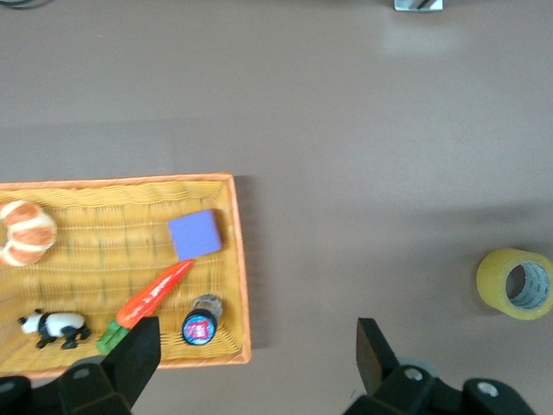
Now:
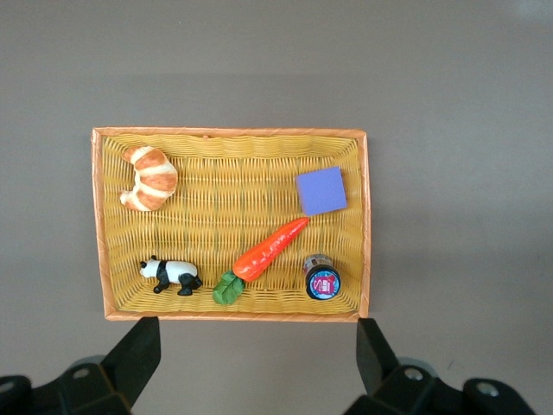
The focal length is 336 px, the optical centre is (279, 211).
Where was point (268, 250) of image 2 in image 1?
[151, 296]
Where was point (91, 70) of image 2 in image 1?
out of view
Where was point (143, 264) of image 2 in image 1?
[23, 320]
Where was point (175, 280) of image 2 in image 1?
[58, 334]
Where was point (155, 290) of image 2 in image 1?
[39, 346]
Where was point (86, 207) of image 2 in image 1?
out of view
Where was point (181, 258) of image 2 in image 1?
[68, 309]
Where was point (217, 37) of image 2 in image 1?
[90, 87]
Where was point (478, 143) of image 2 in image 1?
[358, 174]
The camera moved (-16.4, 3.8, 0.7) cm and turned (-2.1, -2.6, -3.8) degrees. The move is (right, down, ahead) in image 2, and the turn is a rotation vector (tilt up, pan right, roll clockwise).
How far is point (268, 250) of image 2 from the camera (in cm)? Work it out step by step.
Same point in image 1: (151, 296)
Lens distortion: small
Corrected for the turn = (151, 296) rotated by (2.1, 2.6, 3.8) degrees = (164, 274)
Disparity in x = 164 - 268 = -104 px
Pixels from centre = 164 - 279 = -115 px
Depth = (focal length × move right - pixels from centre × move ahead) / disparity = (336 × (-16.4) - (-115) × 0.7) / (-104) = (-5510.4 - (-80.5)) / (-104) = -5429.9 / (-104) = 52.2 cm
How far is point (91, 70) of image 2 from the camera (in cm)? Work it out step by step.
Same point in image 1: out of view, so can't triangulate
Depth by eye ≈ 52.4 cm
